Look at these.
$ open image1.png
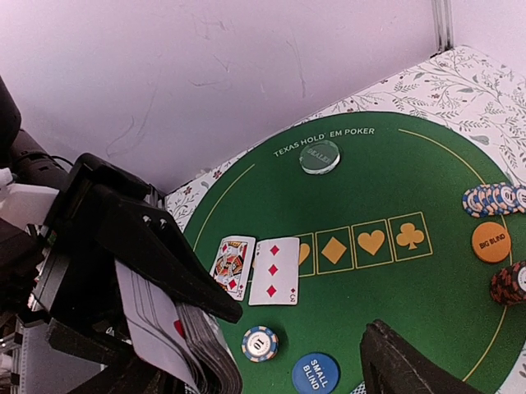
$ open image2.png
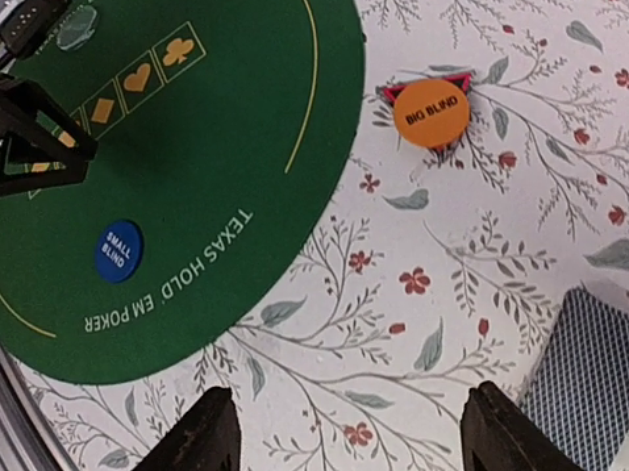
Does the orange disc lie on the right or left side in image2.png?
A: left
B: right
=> B
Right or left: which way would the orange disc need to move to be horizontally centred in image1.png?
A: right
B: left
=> B
